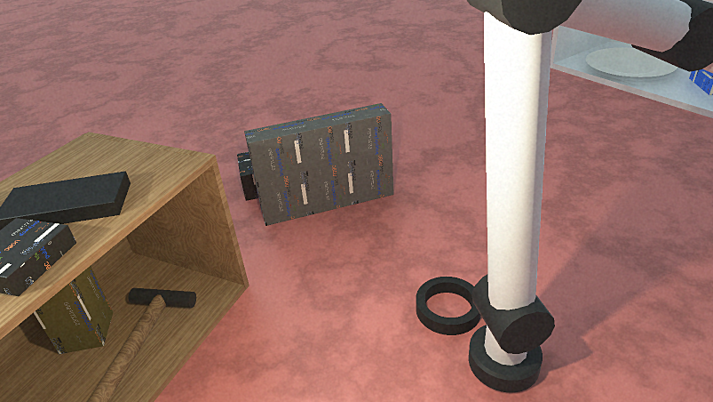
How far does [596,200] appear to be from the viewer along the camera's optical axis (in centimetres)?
103.3

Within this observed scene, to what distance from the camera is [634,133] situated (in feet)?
4.067

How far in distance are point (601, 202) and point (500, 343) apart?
20.95 inches

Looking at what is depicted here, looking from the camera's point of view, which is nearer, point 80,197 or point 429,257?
point 80,197

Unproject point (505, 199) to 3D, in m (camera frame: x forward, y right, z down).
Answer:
(0.532, 0.156, -0.001)

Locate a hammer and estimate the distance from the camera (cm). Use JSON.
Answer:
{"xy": [134, 342], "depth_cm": 76.6}

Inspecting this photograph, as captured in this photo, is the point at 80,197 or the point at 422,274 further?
the point at 422,274

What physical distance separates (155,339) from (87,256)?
0.276 m

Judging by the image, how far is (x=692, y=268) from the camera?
86.3cm

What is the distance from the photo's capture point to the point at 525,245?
565 mm

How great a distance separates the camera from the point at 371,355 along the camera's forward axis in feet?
2.496

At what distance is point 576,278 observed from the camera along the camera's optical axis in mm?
860

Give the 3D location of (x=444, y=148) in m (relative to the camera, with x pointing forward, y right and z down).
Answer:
(1.247, 0.216, -0.130)

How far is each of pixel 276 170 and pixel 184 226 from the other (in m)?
0.208

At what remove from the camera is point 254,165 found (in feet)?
3.133

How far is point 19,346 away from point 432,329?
652 mm

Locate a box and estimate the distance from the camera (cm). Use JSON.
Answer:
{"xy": [321, 162], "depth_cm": 99.7}

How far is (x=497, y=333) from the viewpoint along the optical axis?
25.00 inches
